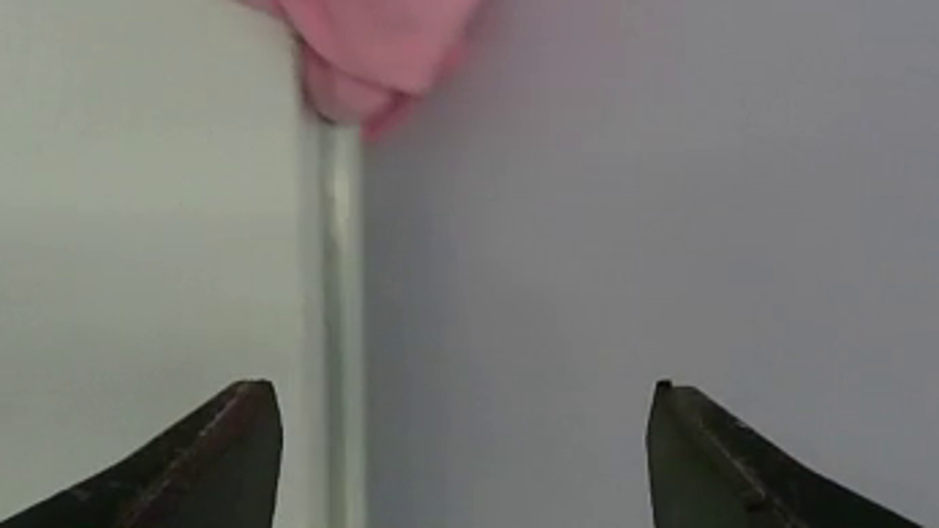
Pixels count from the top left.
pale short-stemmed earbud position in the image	not visible
